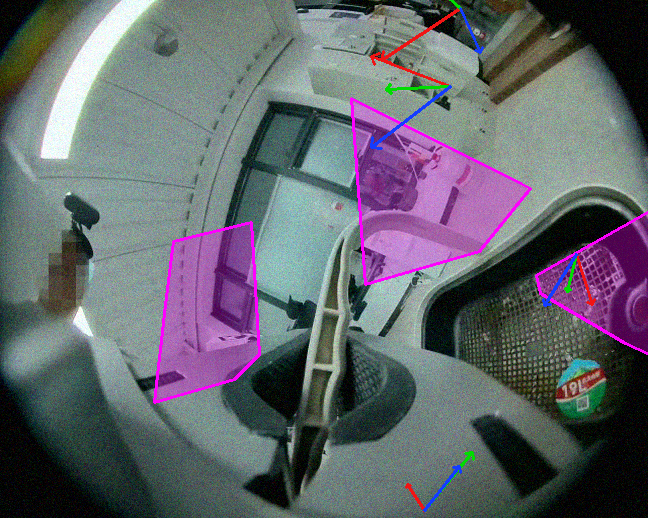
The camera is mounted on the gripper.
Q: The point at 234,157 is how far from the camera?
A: 5.3 ft
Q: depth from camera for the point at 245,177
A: 6.2 ft
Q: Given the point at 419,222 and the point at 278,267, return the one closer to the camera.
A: The point at 419,222
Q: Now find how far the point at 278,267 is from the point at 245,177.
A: 4.4 ft
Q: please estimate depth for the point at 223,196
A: 5.7 ft
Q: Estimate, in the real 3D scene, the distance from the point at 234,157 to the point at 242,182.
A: 1.2 ft
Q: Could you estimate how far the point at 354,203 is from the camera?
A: 5.6 ft
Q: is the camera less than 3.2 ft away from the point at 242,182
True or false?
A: False
